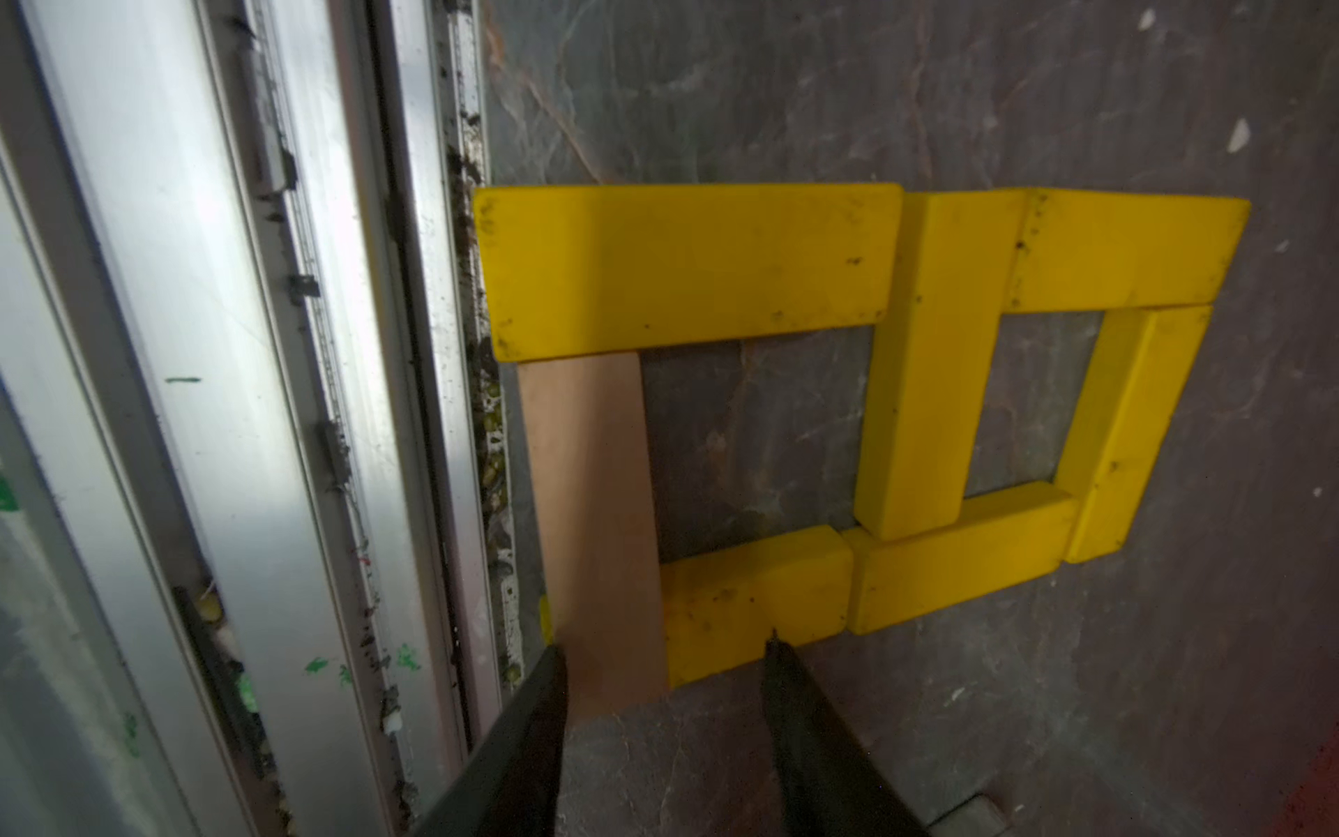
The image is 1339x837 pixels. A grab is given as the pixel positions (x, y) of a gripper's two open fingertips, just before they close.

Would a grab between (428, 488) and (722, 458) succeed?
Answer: Yes

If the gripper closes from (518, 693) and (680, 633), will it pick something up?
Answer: No

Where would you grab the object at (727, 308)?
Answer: [[481, 478], [676, 444]]

